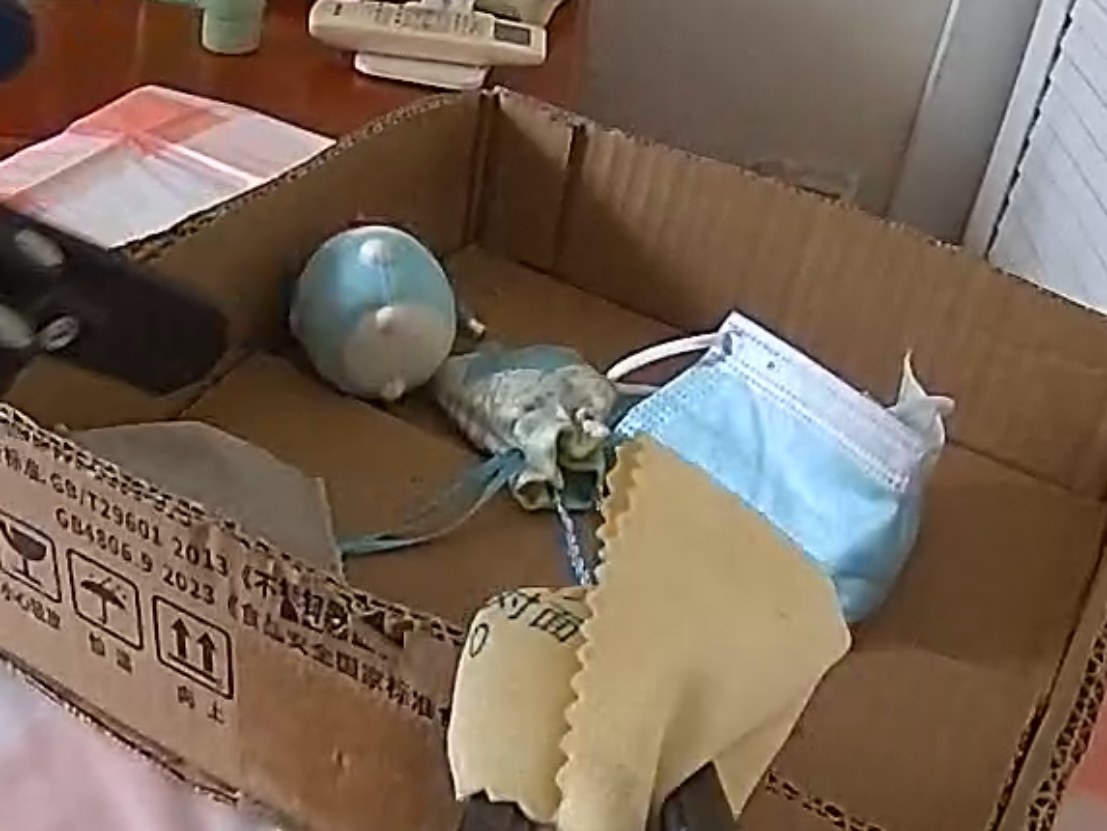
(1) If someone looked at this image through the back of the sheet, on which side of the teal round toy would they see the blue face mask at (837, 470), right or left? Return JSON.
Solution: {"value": "left"}
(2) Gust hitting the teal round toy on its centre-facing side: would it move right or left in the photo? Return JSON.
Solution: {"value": "left"}
